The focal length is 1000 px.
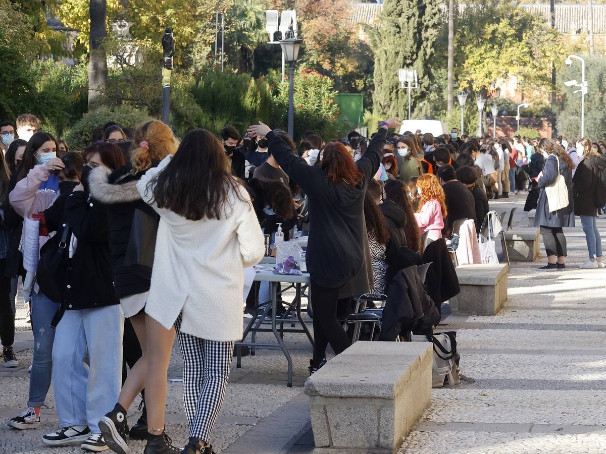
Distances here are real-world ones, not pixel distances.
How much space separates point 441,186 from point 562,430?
5.51m

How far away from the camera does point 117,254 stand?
5352 millimetres

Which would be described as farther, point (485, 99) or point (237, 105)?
point (485, 99)

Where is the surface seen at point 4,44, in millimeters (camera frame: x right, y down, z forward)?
(-5307, -3249, 17766)

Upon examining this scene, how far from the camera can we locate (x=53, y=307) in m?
6.01

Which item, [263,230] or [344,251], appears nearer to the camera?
[344,251]

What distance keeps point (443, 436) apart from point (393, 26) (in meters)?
54.4

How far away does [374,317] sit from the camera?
7.36 metres

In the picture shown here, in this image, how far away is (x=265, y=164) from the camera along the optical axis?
966 centimetres

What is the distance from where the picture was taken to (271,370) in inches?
313

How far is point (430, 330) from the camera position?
736 cm

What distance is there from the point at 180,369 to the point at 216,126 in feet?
68.1

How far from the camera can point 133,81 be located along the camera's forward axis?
22938mm

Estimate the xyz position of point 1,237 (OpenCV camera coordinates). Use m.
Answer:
(-2.38, 0.08, 7.87)

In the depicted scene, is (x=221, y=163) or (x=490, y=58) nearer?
(x=221, y=163)

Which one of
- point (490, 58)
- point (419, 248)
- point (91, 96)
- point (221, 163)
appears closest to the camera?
point (221, 163)

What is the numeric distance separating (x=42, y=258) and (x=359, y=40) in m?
68.5

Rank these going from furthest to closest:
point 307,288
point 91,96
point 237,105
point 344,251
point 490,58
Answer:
point 490,58
point 237,105
point 91,96
point 307,288
point 344,251

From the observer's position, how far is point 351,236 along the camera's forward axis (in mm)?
6996

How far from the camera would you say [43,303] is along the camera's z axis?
598 centimetres

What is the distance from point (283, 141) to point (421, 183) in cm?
366

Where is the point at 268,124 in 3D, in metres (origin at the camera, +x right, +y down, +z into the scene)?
(-1.05, -3.16, 30.81)

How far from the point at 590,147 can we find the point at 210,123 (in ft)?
47.9
